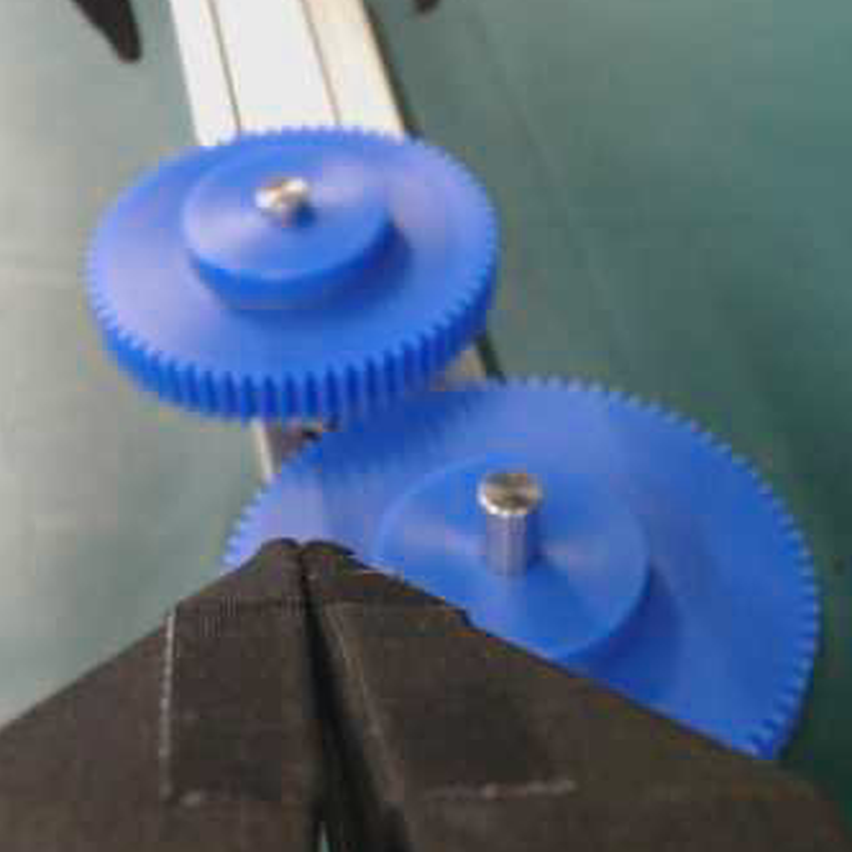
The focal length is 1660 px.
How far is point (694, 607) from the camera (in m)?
0.347
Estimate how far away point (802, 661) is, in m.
0.336
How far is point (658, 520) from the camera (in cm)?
36.3
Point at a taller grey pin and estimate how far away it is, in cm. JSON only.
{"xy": [512, 515], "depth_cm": 33.2}
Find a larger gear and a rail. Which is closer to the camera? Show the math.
Larger gear: pixel (574, 566), depth: about 34.6 cm
Rail: pixel (269, 1), depth: about 57.0 cm
Depths: 34.6 < 57.0
Closer: larger gear
